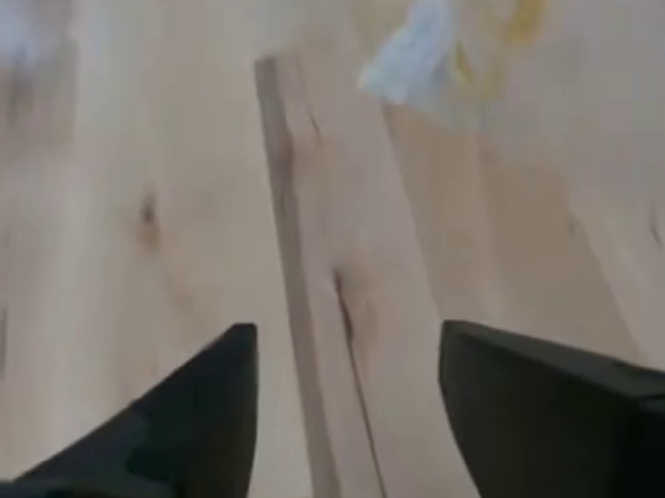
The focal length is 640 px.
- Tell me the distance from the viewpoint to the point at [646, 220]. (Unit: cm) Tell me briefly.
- The estimated depth of the point at [646, 220] from the camera is 16.9 centimetres.
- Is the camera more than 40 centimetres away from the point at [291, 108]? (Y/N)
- N
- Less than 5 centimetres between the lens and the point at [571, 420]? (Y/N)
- N
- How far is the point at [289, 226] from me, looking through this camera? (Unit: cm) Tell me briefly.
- Seen from the camera, the point at [289, 226] lies at a depth of 21.0 centimetres.
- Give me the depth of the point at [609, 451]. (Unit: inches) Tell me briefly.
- Seen from the camera, the point at [609, 451] lies at a depth of 2.5 inches.
